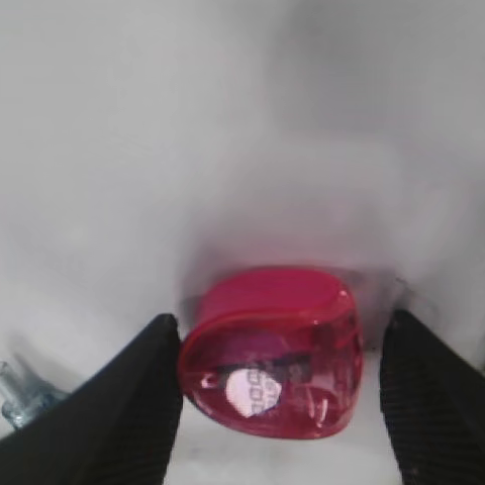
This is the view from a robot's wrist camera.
will need to grip the pink pencil sharpener, how wide is it
a. 75 mm
b. 40 mm
b
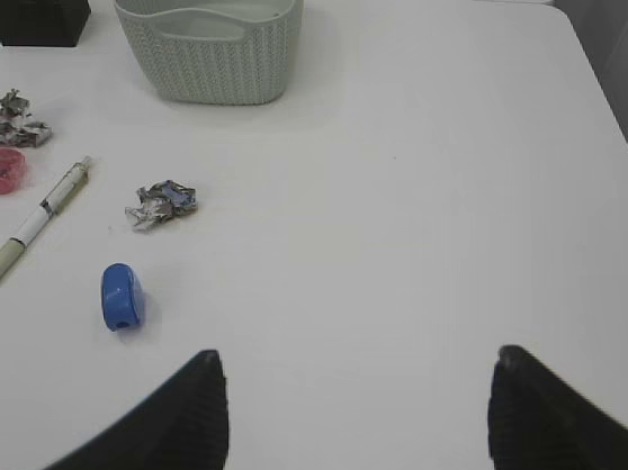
will need to grip the blue sharpener, how wide is it
a. 28 mm
b. 45 mm
a
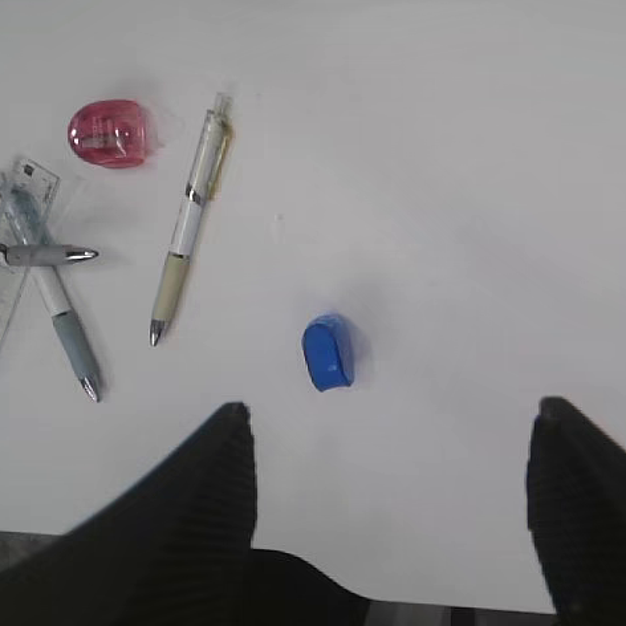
will need to grip the pink sharpener at (108, 130), how wide is it
a. 22 mm
b. 42 mm
b
